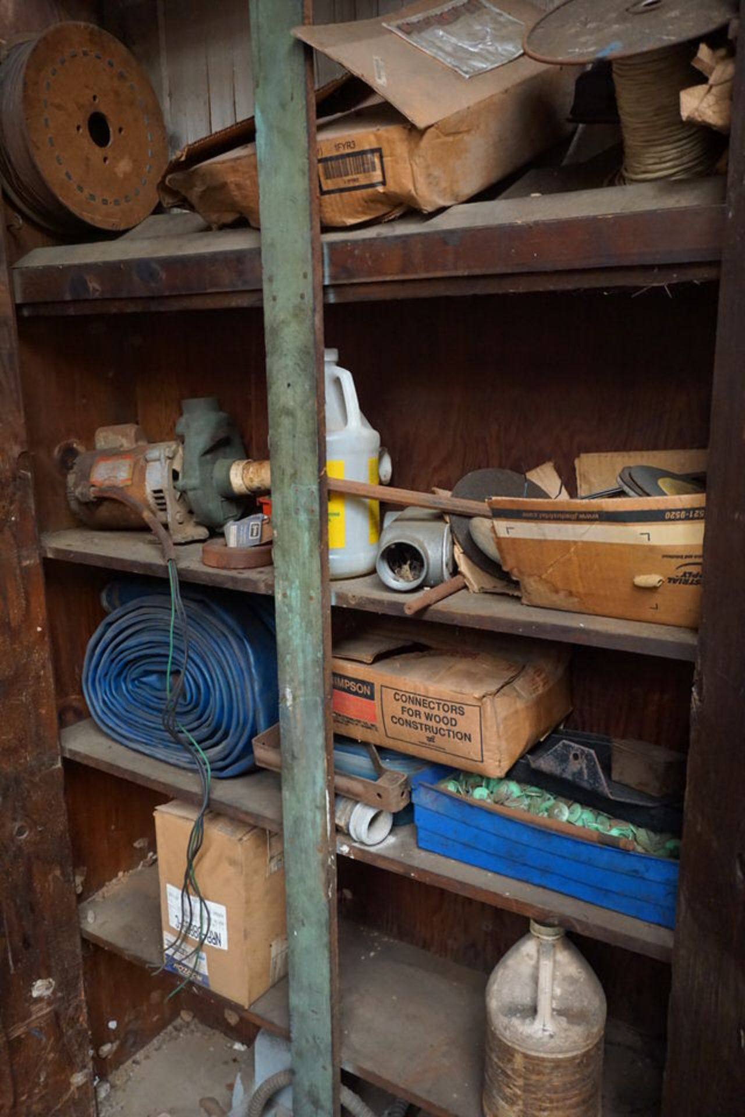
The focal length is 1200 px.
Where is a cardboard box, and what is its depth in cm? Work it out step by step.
Position in the image: (450, 695)
Edges: (334, 686), (571, 704)
Span in the image = sqrt((571 - 334)^2 + (704 - 686)^2) = 238 px
Physical span ≈ 30.7 cm
Depth = focal length * physical span / span in the image = 1200 * 30.7 / 238 = 154.8 cm
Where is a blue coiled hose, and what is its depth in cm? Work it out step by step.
Position in the image: (208, 679)
Edges: (89, 641), (277, 706)
Span in the image = sqrt((277 - 89)^2 + (706 - 641)^2) = 199 px
Physical span ≈ 29.8 cm
Depth = focal length * physical span / span in the image = 1200 * 29.8 / 199 = 179.7 cm
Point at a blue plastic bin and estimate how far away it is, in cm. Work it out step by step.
Position in the image: (543, 853)
Edges: (414, 802), (675, 903)
Span in the image = sqrt((675 - 414)^2 + (903 - 802)^2) = 280 px
Physical span ≈ 34.6 cm
Depth = focal length * physical span / span in the image = 1200 * 34.6 / 280 = 148.3 cm
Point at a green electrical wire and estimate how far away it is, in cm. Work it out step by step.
Position in the image: (198, 821)
Edges: (171, 559), (191, 978)
Span in the image = sqrt((191 - 171)^2 + (978 - 559)^2) = 419 px
Physical span ≈ 62.1 cm
Depth = focal length * physical span / span in the image = 1200 * 62.1 / 419 = 177.9 cm
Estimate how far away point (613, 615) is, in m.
1.364
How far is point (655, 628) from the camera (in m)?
1.334
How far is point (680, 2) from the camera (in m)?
1.220
